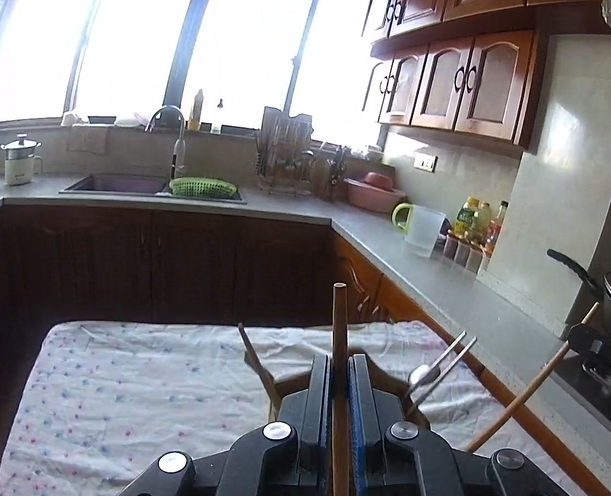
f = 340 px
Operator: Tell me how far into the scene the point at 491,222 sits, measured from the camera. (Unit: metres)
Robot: Roughly 1.334 m.
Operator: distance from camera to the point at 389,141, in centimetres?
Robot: The camera is 228.9 cm from the point at 389,141.
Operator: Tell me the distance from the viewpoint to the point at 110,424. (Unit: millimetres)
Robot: Estimated at 361 mm.
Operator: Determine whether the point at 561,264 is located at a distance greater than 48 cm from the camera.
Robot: yes
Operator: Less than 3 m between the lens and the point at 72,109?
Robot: yes
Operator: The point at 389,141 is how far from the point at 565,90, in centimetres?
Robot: Best guess: 154.2 cm.
